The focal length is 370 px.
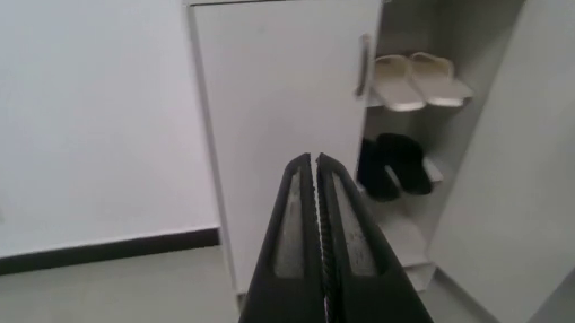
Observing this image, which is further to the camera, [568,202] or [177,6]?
[177,6]

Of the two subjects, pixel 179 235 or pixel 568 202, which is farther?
pixel 179 235

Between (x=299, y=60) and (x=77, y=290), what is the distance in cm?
82.3

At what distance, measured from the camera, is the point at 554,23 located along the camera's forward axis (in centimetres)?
48.4

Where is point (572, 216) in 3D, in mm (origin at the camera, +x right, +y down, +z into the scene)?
(411, 79, 531)

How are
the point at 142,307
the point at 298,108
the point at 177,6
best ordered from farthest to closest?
the point at 142,307 > the point at 177,6 > the point at 298,108

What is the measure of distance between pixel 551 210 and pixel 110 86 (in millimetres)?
784

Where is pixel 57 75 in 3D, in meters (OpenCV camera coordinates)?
(-0.422, -0.157, 0.675)

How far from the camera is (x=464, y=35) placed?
0.656m

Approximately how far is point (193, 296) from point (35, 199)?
42.5cm

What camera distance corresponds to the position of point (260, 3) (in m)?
0.422

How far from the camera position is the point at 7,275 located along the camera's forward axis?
925mm

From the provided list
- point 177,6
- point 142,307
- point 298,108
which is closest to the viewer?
point 298,108

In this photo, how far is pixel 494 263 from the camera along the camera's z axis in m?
0.672

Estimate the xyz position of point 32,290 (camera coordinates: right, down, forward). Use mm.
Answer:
(-639, 323, 895)

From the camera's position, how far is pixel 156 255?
97.8 cm

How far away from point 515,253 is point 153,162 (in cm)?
73.7

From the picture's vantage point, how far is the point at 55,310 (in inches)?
33.90

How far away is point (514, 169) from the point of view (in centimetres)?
59.0

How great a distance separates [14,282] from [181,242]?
42.5 centimetres

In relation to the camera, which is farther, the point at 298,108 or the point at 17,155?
the point at 17,155

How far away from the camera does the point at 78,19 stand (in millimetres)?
630

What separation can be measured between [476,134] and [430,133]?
164 mm
